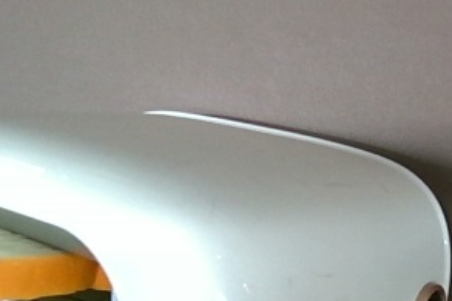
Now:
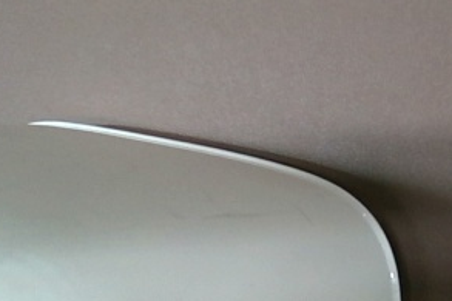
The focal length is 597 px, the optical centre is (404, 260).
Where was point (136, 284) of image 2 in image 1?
[287, 227]
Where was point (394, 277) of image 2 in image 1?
[446, 238]
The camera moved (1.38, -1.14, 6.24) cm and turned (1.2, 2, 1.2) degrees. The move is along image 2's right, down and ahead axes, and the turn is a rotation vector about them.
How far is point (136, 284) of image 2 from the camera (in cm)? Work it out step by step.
Same point in image 1: (287, 227)
Lens distortion: small
Without the rotation = (287, 227) rotated by (-1.2, -2, -1.2) degrees = (265, 242)
Disparity in x = 265 - 136 = 129 px
Pixels from centre = 265 - 404 = -139 px
Depth = (focal length * move right - pixels from centre * move ahead) / disparity = (597 * 1.38 - (-139) * 6.24) / 129 = (823.86 - (-867.36)) / 129 = 1691.22 / 129 = 13.1 cm
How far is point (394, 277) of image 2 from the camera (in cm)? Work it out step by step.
Same point in image 1: (446, 238)
Lens distortion: small
Without the rotation = (446, 238) rotated by (-1.2, -2, -1.2) degrees = (425, 250)
Disparity in x = 425 - 394 = 31 px
Pixels from centre = 425 - 404 = 21 px
Depth = (focal length * move right - pixels from centre * move ahead) / disparity = (597 * 1.38 - 21 * 6.24) / 31 = (823.86 - 131.04) / 31 = 692.82 / 31 = 22.3 cm
